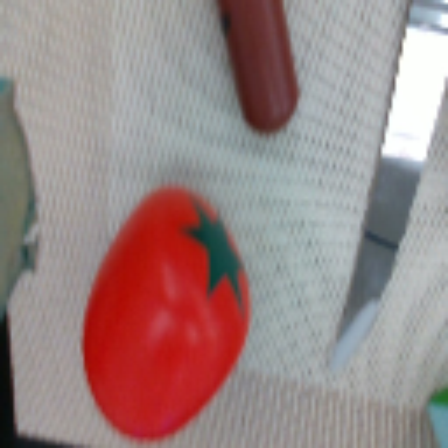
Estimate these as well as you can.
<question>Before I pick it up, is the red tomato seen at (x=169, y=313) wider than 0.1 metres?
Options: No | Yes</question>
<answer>No</answer>
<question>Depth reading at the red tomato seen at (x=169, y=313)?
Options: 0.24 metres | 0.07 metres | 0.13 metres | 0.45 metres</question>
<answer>0.13 metres</answer>
